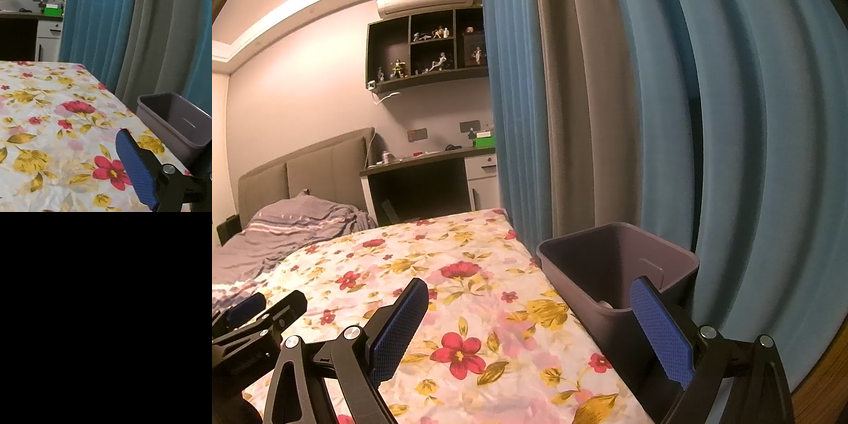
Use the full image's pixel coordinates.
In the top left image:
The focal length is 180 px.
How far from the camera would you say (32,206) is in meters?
0.206

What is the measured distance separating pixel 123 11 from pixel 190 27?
29.5 cm

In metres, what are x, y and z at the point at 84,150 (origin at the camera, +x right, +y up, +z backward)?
(-0.039, -0.084, -0.337)

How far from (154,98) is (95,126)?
23.9cm

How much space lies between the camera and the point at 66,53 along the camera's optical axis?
136.2cm

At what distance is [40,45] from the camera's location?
140.2 cm

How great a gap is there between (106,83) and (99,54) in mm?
182

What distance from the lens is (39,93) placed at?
1.590 feet

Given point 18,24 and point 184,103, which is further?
point 18,24

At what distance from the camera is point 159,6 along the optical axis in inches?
22.74

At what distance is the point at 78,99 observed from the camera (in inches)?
19.88

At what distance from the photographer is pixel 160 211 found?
61 mm

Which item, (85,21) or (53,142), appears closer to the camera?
(53,142)

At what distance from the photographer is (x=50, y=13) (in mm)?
1576

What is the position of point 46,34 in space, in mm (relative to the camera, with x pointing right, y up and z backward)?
(-478, 600, -1380)

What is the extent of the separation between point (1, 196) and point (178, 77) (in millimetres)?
619

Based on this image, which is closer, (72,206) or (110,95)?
(72,206)
